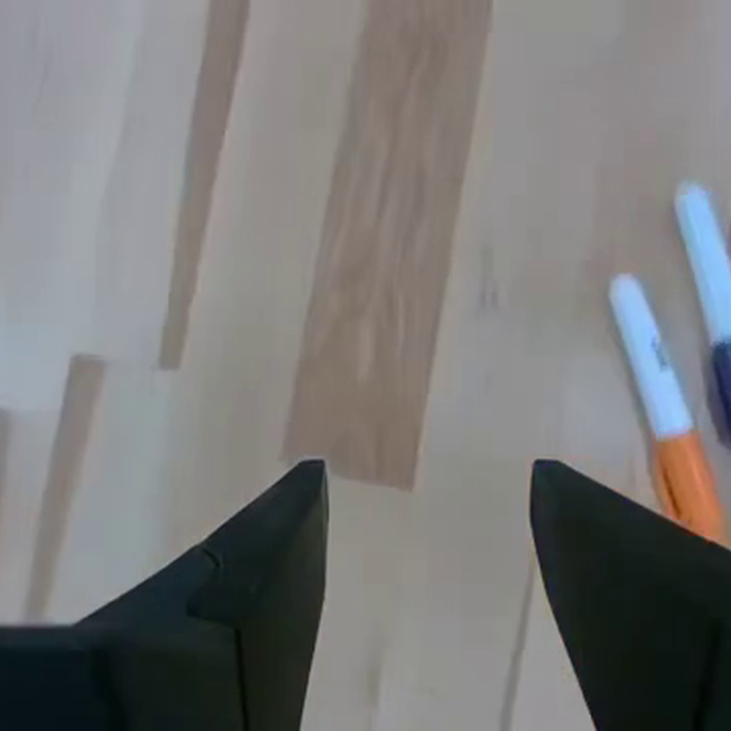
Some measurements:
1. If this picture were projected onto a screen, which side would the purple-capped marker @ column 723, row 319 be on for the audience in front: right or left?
right
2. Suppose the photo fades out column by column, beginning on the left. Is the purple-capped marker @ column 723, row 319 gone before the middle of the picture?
no
